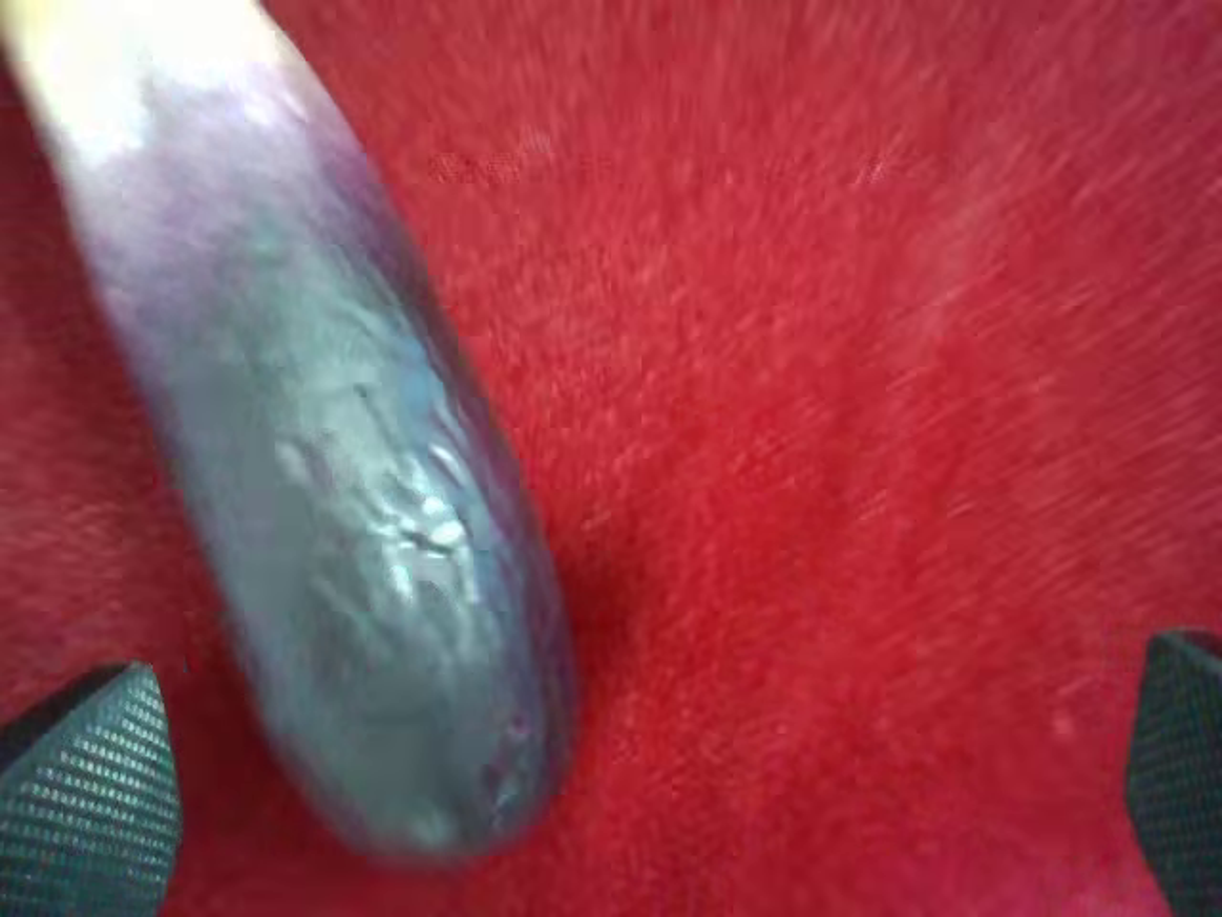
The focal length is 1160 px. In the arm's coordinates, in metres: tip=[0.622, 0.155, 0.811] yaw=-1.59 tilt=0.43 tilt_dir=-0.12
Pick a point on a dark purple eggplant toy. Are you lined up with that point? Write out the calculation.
Dark purple eggplant toy: pixel (365, 575)
Where the gripper would land: (620, 640)
Error right in the picture ≈ -0.032 m
Error up in the picture ≈ 0.016 m
Picture right, in the arm's axes = (cos(yaw), sin(yaw)) = (cos(-1.59), sin(-1.59)) = (-0.019, -1.000)
Picture up, in the arm's axes = (-sin(yaw), cos(yaw)) = (1.000, -0.019)
Move = error right · picture right + error up · picture up = -0.032 · (-0.019, -1.000) + 0.016 · (1.000, -0.019) = (0.017, 0.032) m
Target = tip + move = (0.622, 0.155) + (0.017, 0.032) = (0.639, 0.187) m
Distance to move = √(0.017² + 0.032²) = 0.036 m
Lined up (within 0.02 m)? 0.036 ≥ 0.02, so no
